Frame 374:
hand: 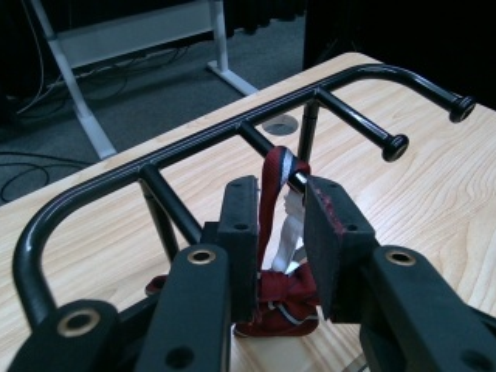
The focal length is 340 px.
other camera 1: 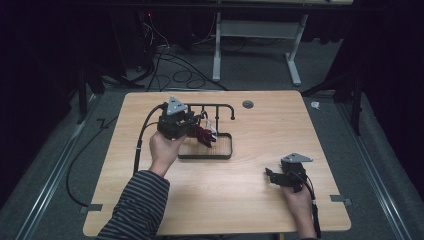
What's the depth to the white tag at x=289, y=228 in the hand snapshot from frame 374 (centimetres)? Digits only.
17.6
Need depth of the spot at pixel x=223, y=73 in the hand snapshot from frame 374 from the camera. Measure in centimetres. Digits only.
176.2
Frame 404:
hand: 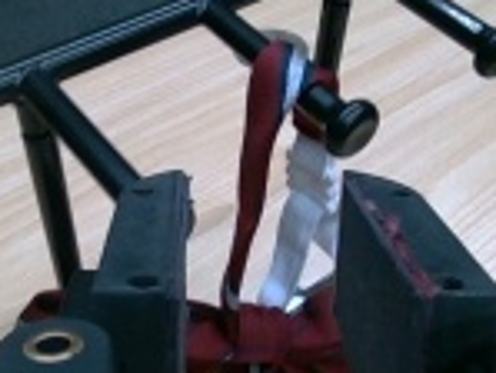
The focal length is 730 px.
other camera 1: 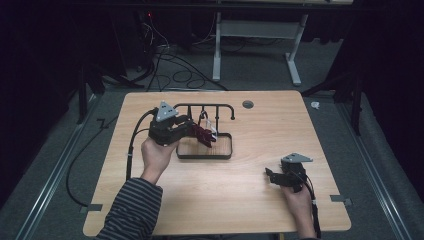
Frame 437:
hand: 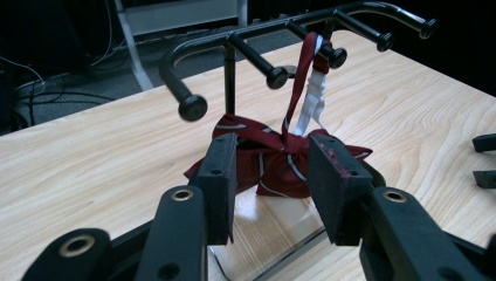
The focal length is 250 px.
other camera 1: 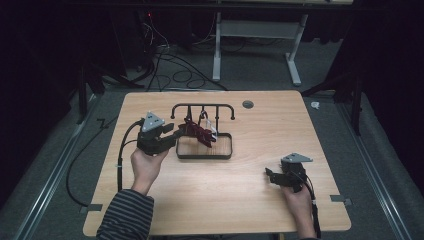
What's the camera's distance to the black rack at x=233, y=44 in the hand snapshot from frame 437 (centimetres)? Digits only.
15.2
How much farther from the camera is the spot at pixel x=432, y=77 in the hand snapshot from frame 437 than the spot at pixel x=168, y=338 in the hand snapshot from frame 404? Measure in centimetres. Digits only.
40.3
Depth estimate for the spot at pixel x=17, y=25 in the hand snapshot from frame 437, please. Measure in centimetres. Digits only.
127.3
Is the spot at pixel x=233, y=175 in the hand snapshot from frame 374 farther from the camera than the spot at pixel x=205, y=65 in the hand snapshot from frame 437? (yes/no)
No.
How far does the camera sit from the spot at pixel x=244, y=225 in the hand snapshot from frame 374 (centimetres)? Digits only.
7.9
